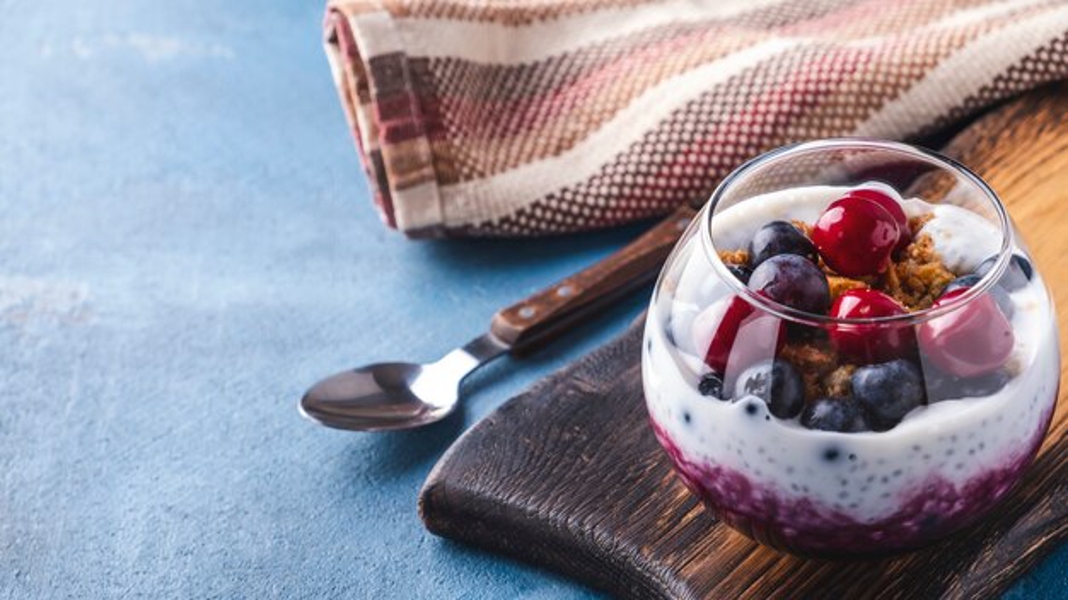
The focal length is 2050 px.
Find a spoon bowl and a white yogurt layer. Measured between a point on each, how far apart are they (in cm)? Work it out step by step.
Spoon bowl: at (396, 391), depth ~ 50.2 cm
White yogurt layer: at (857, 455), depth ~ 38.6 cm
Offset across the image ~ 9.5 cm
Depth offset = 50.2 - 38.6 = 11.6 cm
Distance = sqrt(offset across the image**2 + depth offset**2) = sqrt(9.5**2 + 11.6**2) = 15.0 cm
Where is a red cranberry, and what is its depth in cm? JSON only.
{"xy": [968, 336], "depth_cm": 38.7}
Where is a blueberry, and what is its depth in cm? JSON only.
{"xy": [792, 283], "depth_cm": 39.3}
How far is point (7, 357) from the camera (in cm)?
53.6
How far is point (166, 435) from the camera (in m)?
0.507
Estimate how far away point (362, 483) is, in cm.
48.7
